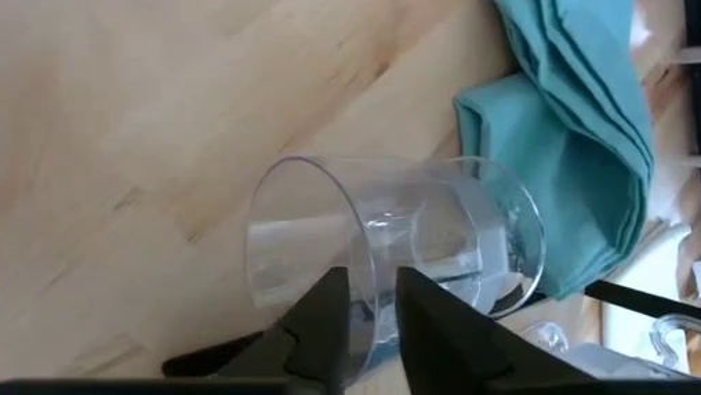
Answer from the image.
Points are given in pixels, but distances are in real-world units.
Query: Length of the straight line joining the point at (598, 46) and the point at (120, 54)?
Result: I'd say 22.7 centimeters.
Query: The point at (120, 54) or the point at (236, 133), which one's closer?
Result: The point at (120, 54) is in front.
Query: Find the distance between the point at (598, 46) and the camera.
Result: It's about 23.8 centimeters away.
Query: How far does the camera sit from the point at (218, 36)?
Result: I'd estimate 14.7 centimeters.
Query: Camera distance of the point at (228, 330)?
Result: Maybe 16.6 centimeters.
